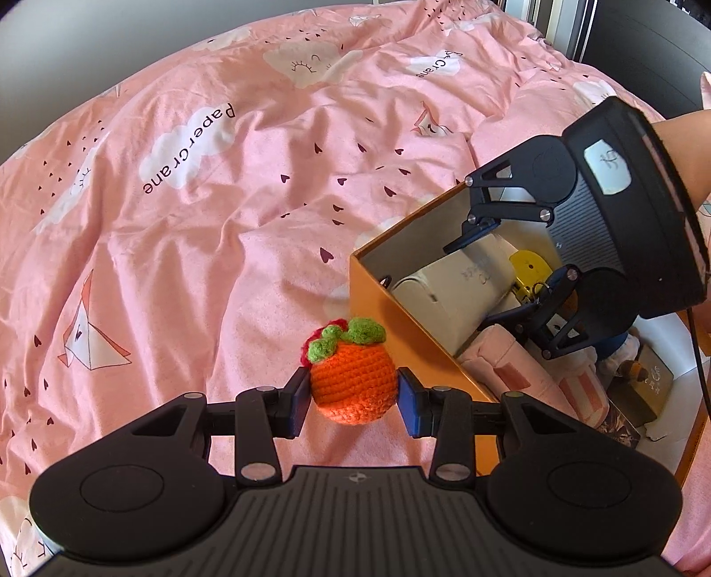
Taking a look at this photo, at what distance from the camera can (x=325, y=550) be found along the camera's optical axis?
0.139 feet

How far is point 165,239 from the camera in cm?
31.6

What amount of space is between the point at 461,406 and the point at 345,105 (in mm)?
442

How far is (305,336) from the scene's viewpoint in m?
0.255

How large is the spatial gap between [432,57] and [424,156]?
361 mm

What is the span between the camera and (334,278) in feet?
0.913

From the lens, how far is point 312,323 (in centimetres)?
26.0

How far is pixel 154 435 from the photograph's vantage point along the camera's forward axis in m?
0.072

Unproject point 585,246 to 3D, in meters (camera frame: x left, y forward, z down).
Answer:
(-0.110, 0.133, -0.026)

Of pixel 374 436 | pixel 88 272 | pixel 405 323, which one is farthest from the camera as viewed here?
pixel 88 272

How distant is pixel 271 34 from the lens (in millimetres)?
582

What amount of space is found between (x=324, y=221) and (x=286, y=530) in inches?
11.15

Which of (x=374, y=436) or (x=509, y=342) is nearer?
(x=509, y=342)

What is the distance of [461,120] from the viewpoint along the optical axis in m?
0.418

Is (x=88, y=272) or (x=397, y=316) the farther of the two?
(x=88, y=272)

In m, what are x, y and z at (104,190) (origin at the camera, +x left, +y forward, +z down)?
(0.348, 0.345, -0.150)

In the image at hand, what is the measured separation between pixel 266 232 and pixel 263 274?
0.161 feet

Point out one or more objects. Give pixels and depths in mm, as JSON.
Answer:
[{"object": "crocheted orange", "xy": [353, 382], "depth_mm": 123}]
